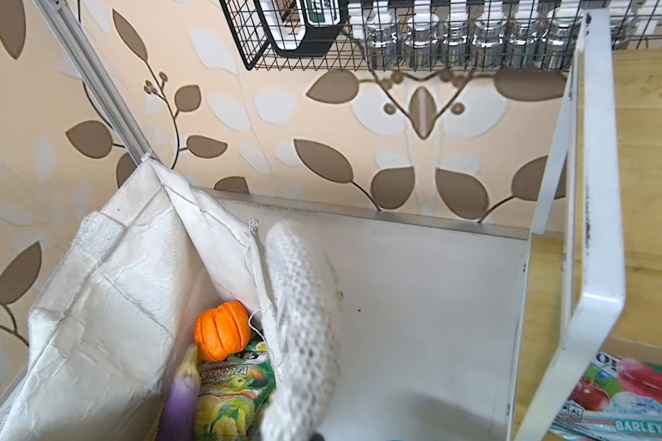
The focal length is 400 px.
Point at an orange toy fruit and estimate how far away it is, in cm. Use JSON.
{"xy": [223, 329], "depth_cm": 46.0}
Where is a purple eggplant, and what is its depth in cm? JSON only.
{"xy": [172, 439], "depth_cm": 40.1}
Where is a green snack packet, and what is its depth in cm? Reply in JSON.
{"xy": [227, 408], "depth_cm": 42.1}
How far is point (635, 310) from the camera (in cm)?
15.2
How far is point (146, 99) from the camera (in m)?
0.768
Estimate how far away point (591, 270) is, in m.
0.140
